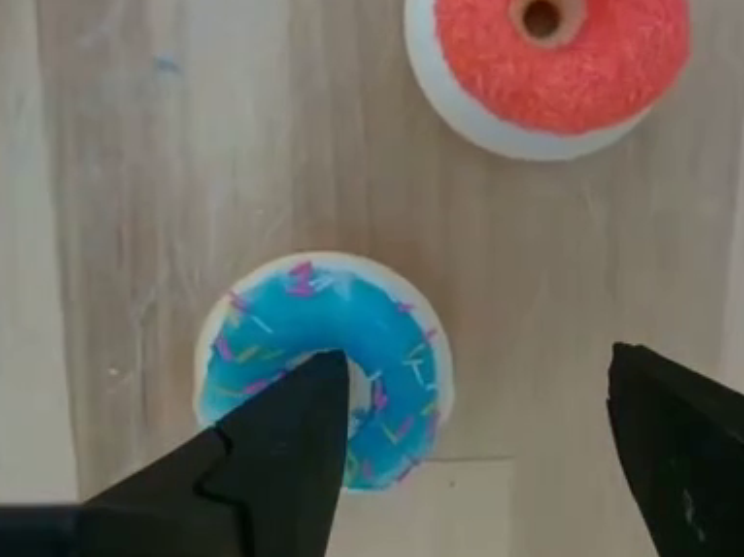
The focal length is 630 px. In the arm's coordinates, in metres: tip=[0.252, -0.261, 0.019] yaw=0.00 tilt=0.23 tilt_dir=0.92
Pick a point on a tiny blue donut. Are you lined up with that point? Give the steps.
Tiny blue donut: pixel (317, 315)
Spot straight below the gripper: (453, 332)
Offset right in the image ≈ -0.026 m
Offset up in the image ≈ 0.007 m
Image right, in the arm's axes = (cos(yaw), sin(yaw)) = (cos(0.00), sin(0.00)) = (1.000, 0.000)
Image up, in the arm's axes = (-sin(yaw), cos(yaw)) = (0.000, 1.000)
Move = offset right × image right + offset up × image up = -0.026 × (1.000, 0.000) + 0.007 × (0.000, 1.000) = (-0.026, 0.007) m
New position = tip + move = (0.252, -0.261) + (-0.026, 0.007) = (0.226, -0.254) m
Length of the move = √((-0.026)² + 0.007²) = 0.027 m
Lined up (within 0.02 m)? 0.027 ≥ 0.02, so no
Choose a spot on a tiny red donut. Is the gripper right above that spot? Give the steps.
Tiny red donut: pixel (546, 18)
Spot straight below the gripper: (453, 332)
Offset right in the image ≈ 0.015 m
Offset up in the image ≈ 0.059 m
Image right, in the arm's axes = (cos(yaw), sin(yaw)) = (cos(0.00), sin(0.00)) = (1.000, 0.000)
Image up, in the arm's axes = (-sin(yaw), cos(yaw)) = (0.000, 1.000)
Move = offset right × image right + offset up × image up = 0.015 × (1.000, 0.000) + 0.059 × (0.000, 1.000) = (0.015, 0.059) m
New position = tip + move = (0.252, -0.261) + (0.015, 0.059) = (0.267, -0.202) m
Length of the move = √(0.015² + 0.059²) = 0.061 m
Lined up (within 0.02 m)? 0.061 ≥ 0.02, so no
